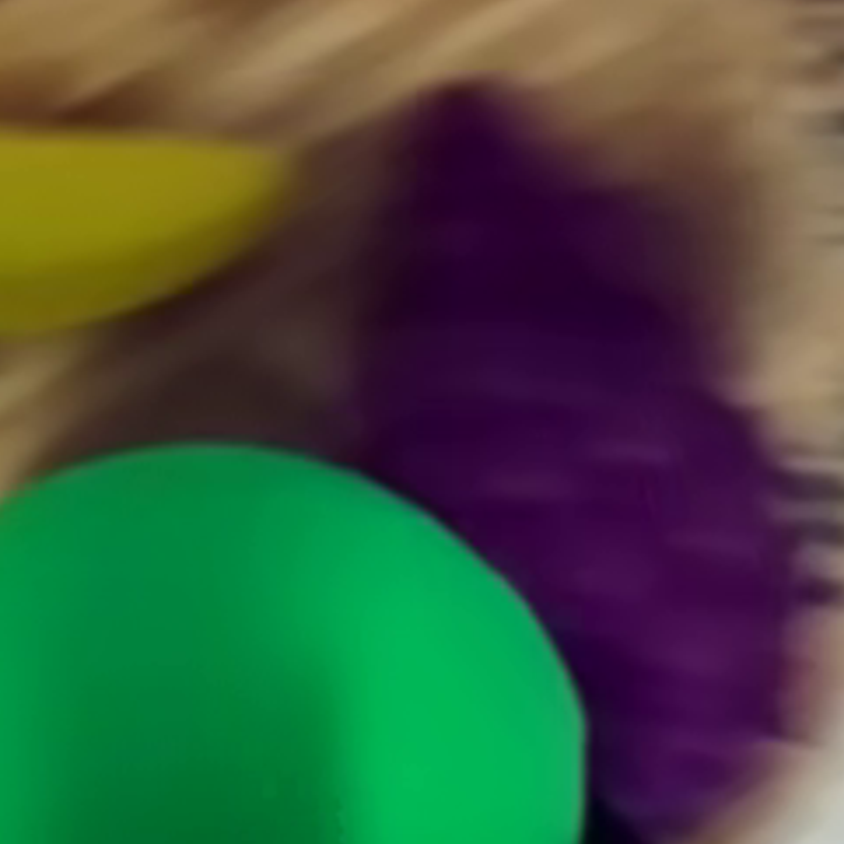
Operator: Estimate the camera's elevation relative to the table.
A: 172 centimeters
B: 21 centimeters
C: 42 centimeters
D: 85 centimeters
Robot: B
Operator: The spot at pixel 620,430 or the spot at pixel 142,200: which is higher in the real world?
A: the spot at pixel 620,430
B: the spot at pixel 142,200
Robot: A
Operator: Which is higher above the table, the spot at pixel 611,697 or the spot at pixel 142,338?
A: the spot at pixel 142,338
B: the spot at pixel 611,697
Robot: B
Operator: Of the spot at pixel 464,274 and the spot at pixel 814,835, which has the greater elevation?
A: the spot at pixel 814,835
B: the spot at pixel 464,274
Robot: B
